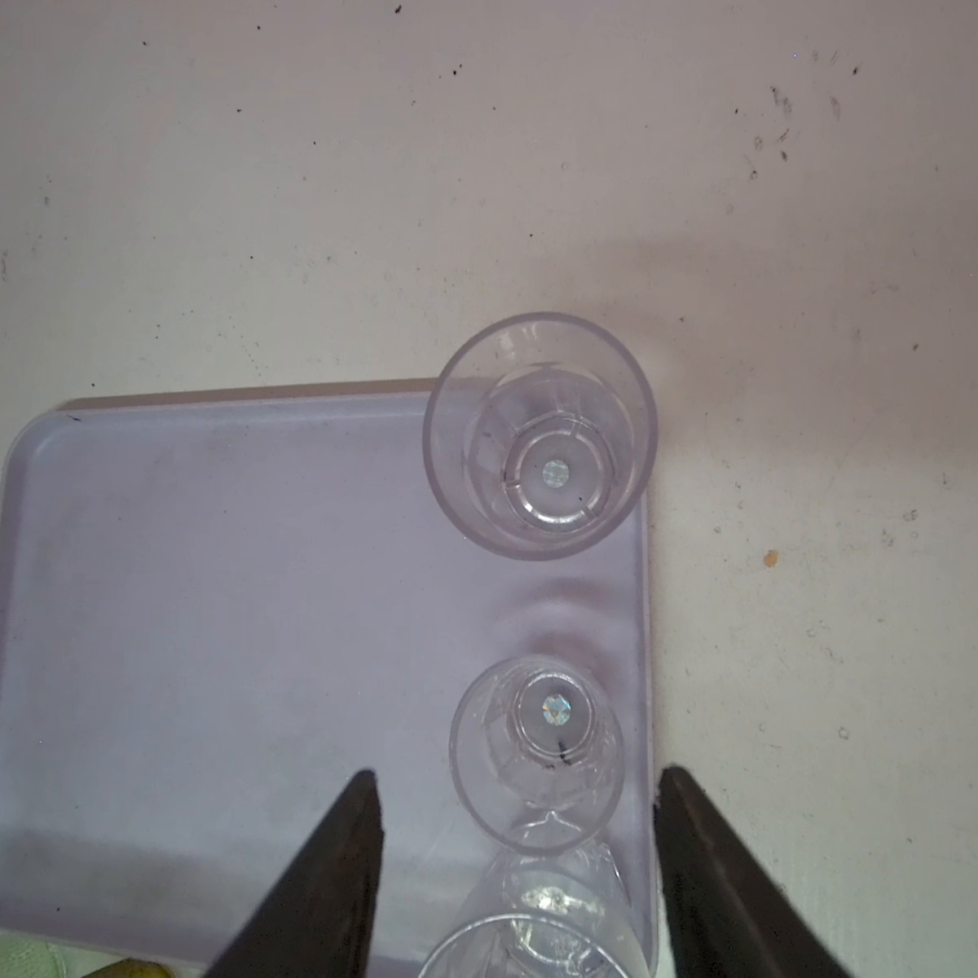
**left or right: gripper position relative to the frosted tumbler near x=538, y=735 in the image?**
left

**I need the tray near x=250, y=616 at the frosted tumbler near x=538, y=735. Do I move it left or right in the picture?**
right

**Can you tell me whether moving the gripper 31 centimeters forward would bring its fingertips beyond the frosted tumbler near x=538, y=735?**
yep

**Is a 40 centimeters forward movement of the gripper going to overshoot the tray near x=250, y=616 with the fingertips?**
yep

